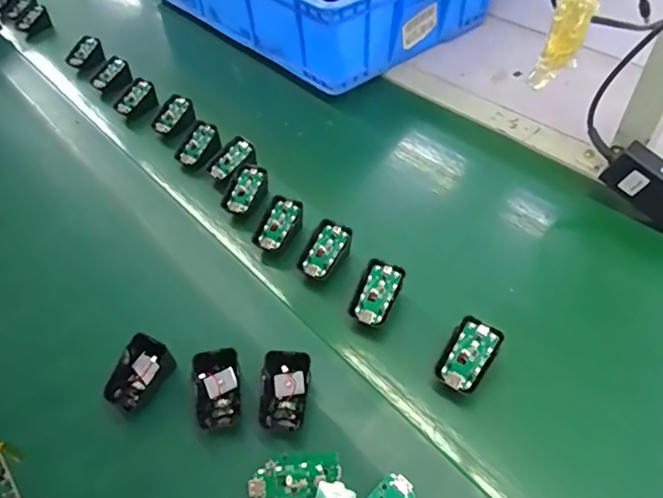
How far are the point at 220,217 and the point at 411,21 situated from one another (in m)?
0.462

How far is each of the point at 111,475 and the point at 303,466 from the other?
6.95 inches

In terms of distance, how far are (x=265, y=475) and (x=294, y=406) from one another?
0.061 meters

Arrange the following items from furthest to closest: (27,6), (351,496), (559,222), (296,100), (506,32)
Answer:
(27,6), (296,100), (506,32), (559,222), (351,496)

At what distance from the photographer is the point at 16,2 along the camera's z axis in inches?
42.90

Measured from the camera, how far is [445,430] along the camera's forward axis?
17.81 inches

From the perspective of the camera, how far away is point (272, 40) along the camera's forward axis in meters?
0.863

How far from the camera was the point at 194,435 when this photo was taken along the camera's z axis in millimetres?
456

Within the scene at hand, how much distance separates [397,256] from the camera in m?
0.685

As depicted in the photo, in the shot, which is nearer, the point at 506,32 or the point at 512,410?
the point at 512,410

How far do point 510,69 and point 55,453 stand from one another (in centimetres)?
81.2

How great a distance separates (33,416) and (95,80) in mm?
590

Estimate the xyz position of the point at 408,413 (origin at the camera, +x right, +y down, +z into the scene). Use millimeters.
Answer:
(71, 152, 462)

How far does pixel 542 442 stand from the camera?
1.551 ft

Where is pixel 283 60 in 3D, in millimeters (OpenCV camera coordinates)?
(-83, -325, 860)

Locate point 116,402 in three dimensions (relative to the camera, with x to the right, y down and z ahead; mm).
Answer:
(-206, 147, 476)

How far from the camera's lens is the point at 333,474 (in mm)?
419

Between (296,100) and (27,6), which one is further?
(27,6)

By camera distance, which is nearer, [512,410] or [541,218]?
[512,410]

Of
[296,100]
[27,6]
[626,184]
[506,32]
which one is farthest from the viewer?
[27,6]

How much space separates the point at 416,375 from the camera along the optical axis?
50.0 cm

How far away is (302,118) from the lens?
852 mm

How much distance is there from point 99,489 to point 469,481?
0.322 meters
